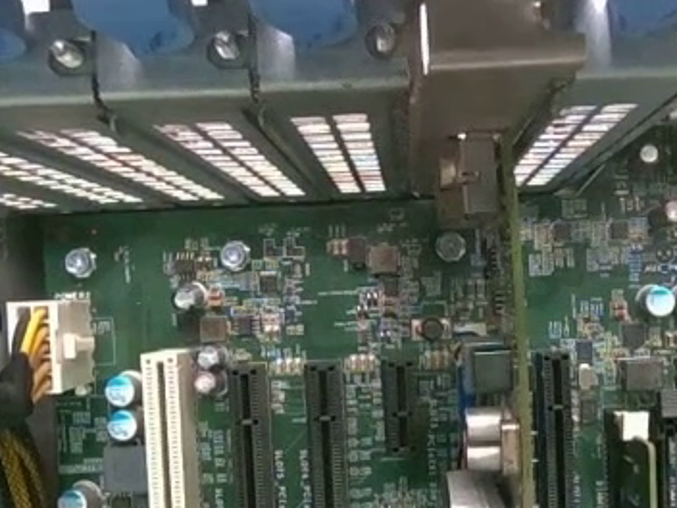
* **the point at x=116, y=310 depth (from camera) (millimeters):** 215
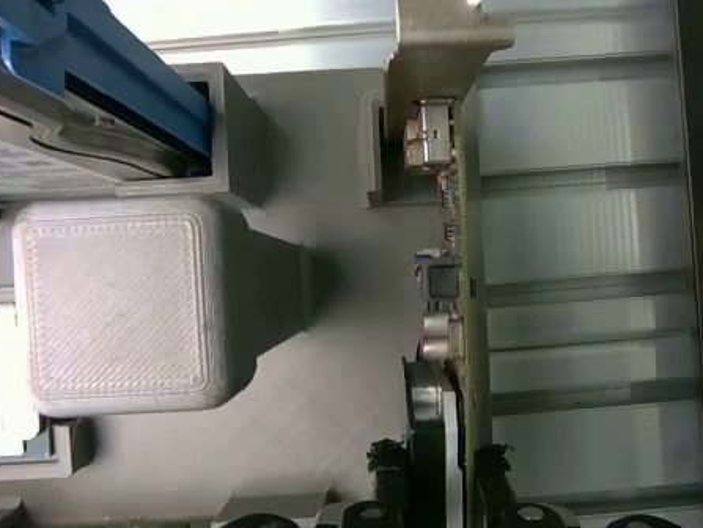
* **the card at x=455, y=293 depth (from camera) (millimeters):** 151
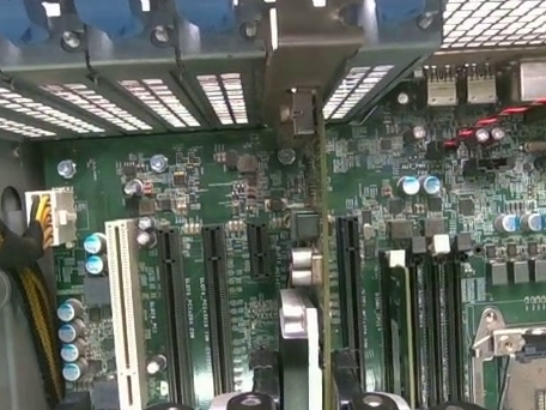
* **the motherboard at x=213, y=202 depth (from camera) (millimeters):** 219
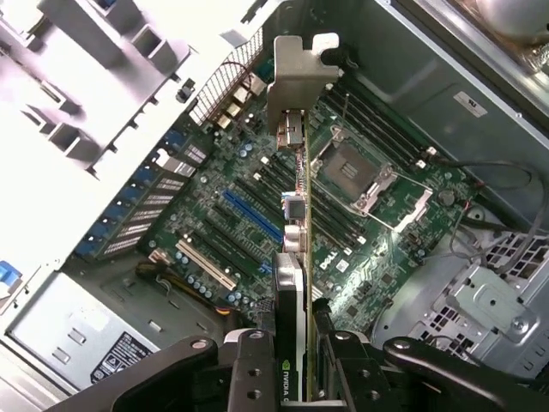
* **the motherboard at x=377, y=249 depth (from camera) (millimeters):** 419
